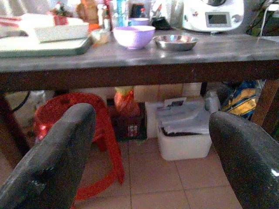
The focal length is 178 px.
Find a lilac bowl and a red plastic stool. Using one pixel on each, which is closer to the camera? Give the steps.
Lilac bowl: at (133, 36), depth: about 51.8 cm
Red plastic stool: at (112, 148), depth: about 80.4 cm
Depths: 51.8 < 80.4
Answer: lilac bowl
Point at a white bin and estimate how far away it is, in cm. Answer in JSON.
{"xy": [185, 140], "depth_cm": 96.4}
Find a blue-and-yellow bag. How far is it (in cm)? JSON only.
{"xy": [240, 97], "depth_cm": 93.5}
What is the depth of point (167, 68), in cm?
48.4
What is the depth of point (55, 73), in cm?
45.9
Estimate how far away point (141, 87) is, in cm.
100.2
